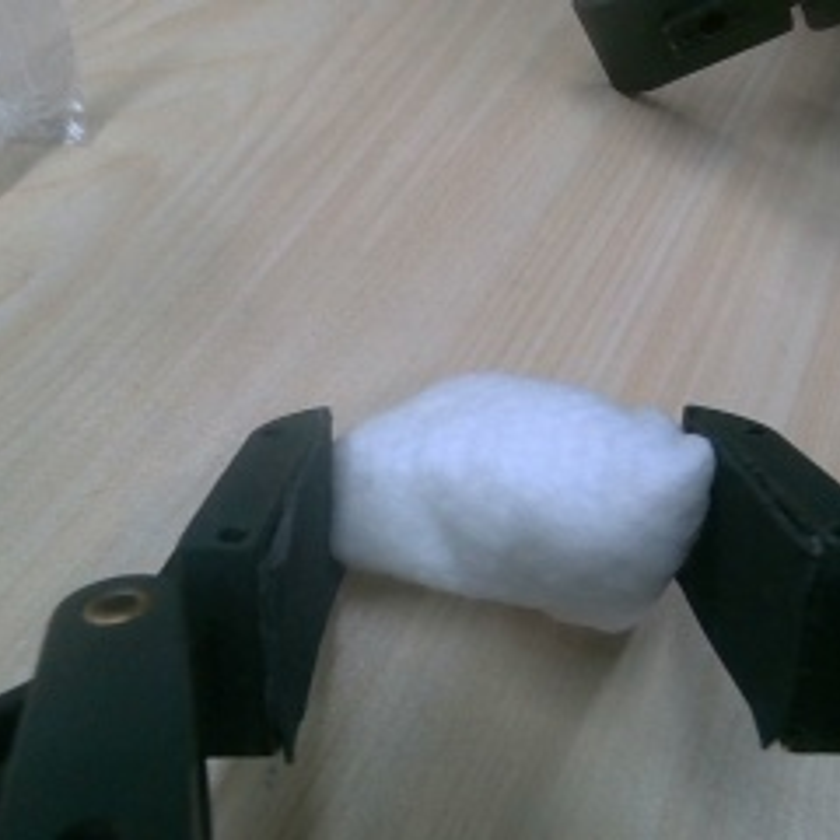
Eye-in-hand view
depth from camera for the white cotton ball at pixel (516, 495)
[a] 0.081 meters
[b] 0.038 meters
[a] 0.081 meters
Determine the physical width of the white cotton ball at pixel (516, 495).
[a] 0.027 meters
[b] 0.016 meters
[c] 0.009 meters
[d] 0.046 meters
[a] 0.027 meters
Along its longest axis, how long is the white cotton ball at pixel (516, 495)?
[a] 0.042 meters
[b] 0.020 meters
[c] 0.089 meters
[a] 0.042 meters
